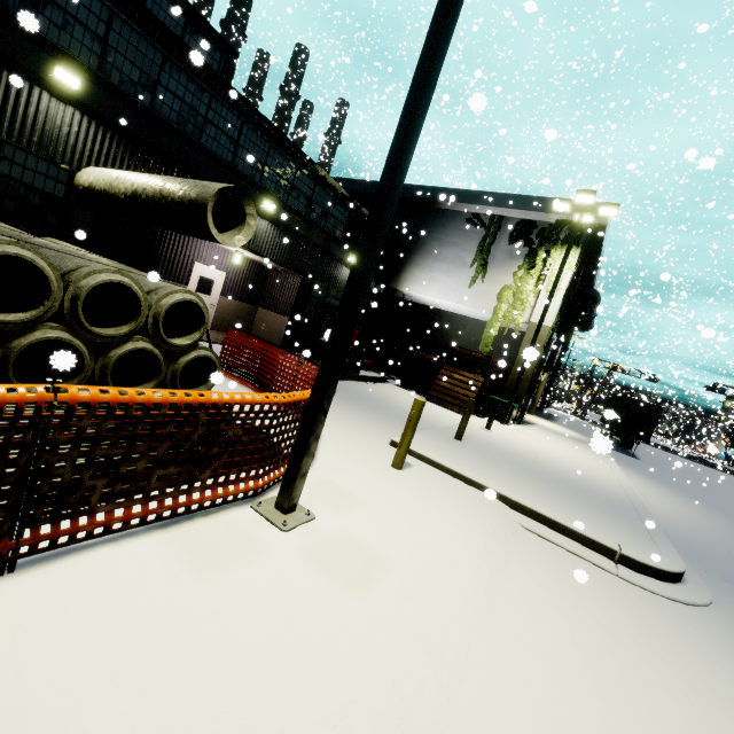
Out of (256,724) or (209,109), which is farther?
(209,109)

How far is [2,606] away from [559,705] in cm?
389

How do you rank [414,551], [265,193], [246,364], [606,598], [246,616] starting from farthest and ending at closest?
[265,193] > [246,364] > [606,598] > [414,551] > [246,616]

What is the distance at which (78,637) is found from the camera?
2076 mm

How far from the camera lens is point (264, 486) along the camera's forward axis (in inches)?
159

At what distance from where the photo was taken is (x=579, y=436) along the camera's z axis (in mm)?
22750

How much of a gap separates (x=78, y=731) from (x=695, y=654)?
586 centimetres

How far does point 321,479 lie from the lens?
5.11m

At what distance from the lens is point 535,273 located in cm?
1816

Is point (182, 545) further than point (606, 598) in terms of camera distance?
No

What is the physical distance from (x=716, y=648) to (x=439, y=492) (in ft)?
12.1

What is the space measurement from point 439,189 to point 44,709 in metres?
22.1

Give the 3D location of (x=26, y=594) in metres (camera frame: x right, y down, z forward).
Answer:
(-2.06, 1.38, 2.22)

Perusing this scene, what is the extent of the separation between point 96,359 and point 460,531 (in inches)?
225

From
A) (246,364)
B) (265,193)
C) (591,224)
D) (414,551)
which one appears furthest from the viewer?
(591,224)

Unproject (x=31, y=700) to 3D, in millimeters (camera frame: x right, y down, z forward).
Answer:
(-1594, 1583, 1744)

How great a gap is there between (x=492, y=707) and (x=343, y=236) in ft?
57.5

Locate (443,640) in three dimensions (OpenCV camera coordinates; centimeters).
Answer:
(63, 226, 303)

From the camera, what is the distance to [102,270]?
5008 mm

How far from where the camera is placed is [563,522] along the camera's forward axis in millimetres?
6215

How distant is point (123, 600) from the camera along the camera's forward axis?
7.85 feet

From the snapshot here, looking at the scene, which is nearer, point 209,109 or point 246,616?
point 246,616

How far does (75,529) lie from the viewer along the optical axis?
254 centimetres
